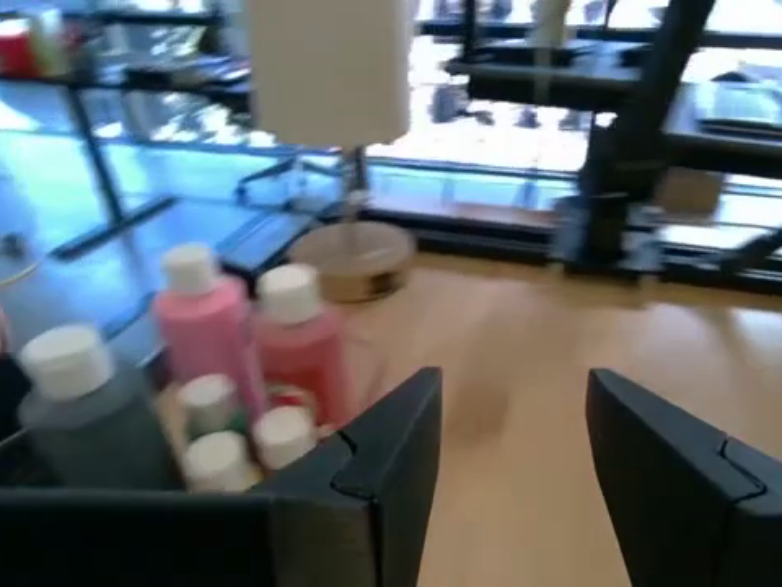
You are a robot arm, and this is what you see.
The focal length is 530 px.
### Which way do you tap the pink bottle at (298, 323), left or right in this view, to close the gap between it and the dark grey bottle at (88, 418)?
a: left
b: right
a: left

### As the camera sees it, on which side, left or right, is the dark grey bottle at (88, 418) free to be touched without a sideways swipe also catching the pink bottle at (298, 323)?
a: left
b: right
a: left

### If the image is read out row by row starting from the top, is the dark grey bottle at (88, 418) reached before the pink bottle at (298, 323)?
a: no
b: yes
a: no

